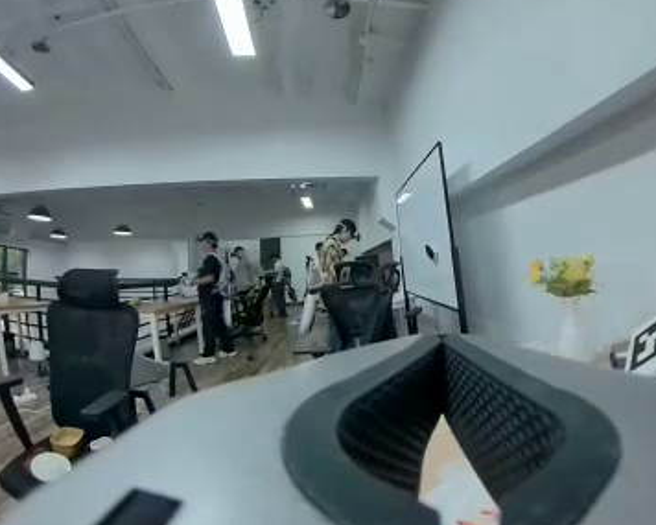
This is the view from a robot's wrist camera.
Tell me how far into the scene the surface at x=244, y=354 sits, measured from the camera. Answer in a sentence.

From where the picture was taken, the surface at x=244, y=354 is about 4.01 m away.

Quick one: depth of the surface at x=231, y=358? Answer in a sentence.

The surface at x=231, y=358 appears at a camera distance of 3.87 m.

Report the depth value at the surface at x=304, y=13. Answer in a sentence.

Seen from the camera, the surface at x=304, y=13 lies at a depth of 1.89 m.

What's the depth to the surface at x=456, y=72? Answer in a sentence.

From the viewpoint of this photo, the surface at x=456, y=72 is 1.23 m away.

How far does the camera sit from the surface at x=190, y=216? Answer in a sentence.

The depth of the surface at x=190, y=216 is 5.43 m.

